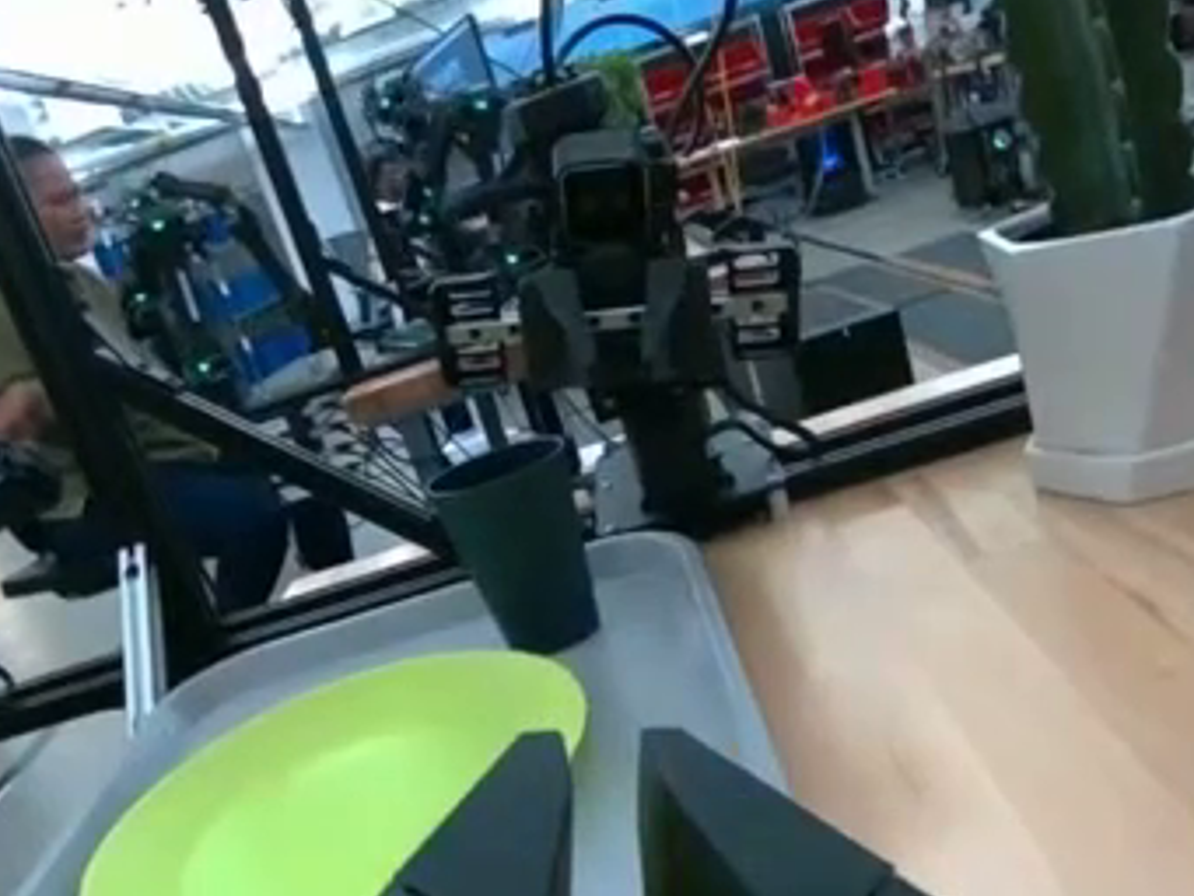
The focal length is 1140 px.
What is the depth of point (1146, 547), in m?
0.54
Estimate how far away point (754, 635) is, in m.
0.59
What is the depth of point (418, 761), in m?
0.56
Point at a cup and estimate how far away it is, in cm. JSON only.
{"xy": [502, 495], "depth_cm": 60.2}
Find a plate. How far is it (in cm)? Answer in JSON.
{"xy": [260, 845], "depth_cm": 53.5}
